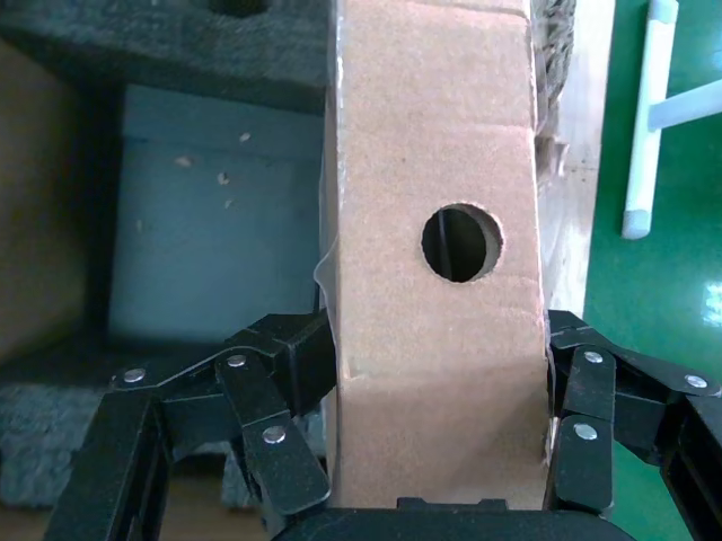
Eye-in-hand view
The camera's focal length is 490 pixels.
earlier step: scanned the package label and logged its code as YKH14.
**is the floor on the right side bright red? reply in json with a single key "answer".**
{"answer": "no"}

**What's the camera's distance to the point at column 469, row 70 in centimetres?**
11.9

**Work out how far the point at column 94, row 212 is from the camera's viewpoint. Report lengths in centimetres.**
40.1

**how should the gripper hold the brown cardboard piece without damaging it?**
squeeze it gently from both sides so the cardboard doesn't get crushed.

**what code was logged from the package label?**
it was YKH14

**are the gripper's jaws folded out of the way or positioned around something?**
they're positioned on either side of the brown cardboard piece.

